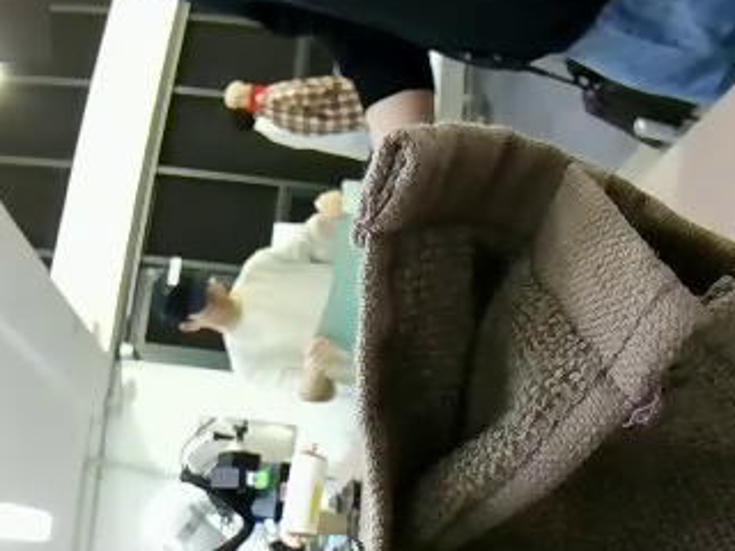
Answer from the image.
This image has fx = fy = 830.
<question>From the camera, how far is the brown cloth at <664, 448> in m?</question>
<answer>0.12</answer>
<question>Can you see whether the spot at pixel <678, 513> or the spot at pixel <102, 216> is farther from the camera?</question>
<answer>spot at pixel <102, 216></answer>
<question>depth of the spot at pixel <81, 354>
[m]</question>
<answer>4.92</answer>
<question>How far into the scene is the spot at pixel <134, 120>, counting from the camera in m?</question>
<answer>5.54</answer>
